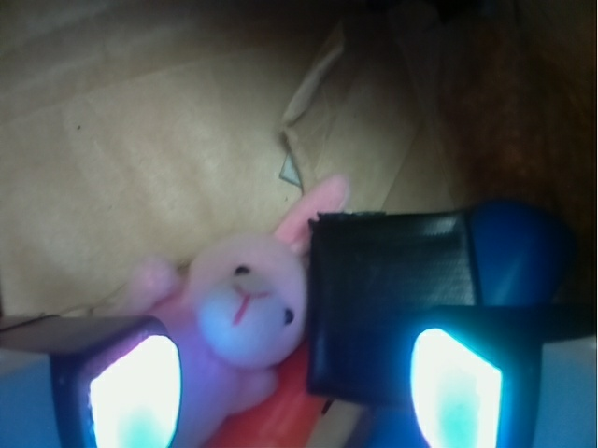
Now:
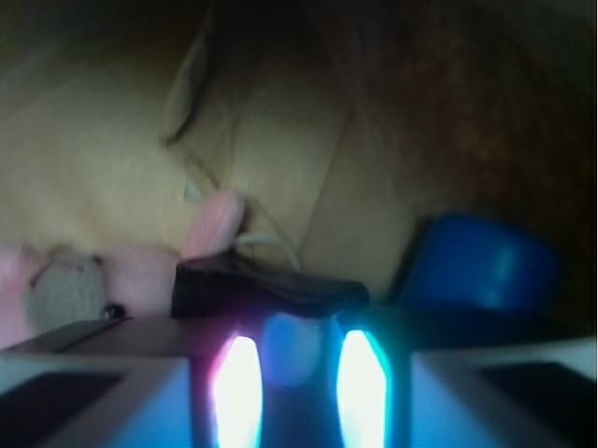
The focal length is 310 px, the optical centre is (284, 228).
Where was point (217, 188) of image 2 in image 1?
[312, 171]
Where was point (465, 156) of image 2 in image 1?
[508, 172]
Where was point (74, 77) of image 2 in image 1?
[198, 57]
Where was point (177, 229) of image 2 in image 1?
[270, 202]
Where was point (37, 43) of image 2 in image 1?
[169, 19]
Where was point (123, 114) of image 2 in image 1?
[238, 97]
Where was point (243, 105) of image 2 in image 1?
[339, 107]
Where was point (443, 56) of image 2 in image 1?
[503, 92]
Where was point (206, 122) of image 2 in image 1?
[308, 115]
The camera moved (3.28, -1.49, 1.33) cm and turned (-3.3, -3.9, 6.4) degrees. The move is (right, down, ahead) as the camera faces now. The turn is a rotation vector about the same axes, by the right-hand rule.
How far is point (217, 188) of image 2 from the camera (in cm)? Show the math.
Same point in image 1: (312, 171)
Lens distortion: small
Corrected for the turn = (312, 171) rotated by (3.3, 3.9, -6.4) degrees = (326, 148)
Shift in x = 326 - 217 = 109 px
Pixels from centre = 326 - 284 = 42 px
Depth = (focal length · move right - pixels from centre · move ahead) / shift = (310 · 3.28 - 42 · 1.33) / 109 = (1016.8 - 55.86) / 109 = 960.94 / 109 = 8.8 cm
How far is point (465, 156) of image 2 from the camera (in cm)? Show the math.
Same point in image 1: (508, 172)
Lens distortion: too large to triangulate
Estimated depth ≈ 8.5 cm
